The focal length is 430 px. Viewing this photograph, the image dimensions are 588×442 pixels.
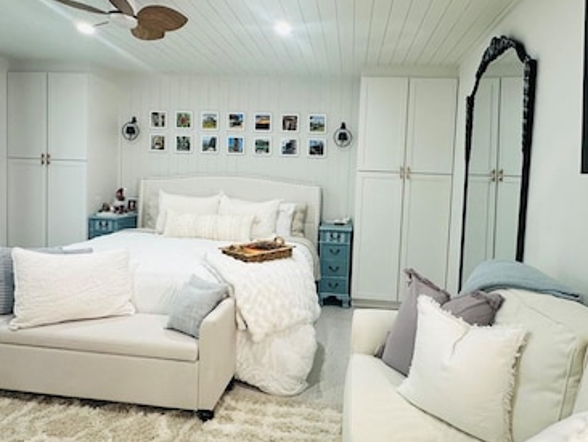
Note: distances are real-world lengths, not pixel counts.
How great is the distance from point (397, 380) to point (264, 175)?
135 inches

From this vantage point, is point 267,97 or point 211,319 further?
point 267,97

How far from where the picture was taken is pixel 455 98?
4204mm

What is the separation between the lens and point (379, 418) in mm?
1623

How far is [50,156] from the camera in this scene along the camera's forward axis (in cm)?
476

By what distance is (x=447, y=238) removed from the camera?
4357 millimetres

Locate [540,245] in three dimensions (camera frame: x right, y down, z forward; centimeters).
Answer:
(131, 12, 224)

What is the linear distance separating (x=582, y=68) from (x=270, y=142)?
3.56 meters

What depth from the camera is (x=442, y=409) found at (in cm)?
160

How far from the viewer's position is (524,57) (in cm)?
238

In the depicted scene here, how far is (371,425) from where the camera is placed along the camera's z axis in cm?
159

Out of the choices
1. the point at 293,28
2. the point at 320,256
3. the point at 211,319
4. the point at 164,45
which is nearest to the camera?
the point at 211,319

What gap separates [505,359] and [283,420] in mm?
1349

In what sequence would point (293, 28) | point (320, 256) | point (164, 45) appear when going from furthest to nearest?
point (320, 256) > point (164, 45) > point (293, 28)

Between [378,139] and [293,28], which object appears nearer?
[293,28]

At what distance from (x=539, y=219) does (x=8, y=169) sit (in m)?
5.18

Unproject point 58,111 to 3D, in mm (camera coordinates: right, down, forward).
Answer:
(-2523, -1192, 4691)

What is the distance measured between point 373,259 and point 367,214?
47cm

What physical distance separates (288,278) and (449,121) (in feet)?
8.16

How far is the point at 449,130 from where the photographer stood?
425cm

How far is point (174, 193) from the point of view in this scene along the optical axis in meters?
5.03

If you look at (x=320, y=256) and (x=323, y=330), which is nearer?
(x=323, y=330)

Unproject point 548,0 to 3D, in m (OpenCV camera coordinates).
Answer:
(1.34, -1.16, 2.15)
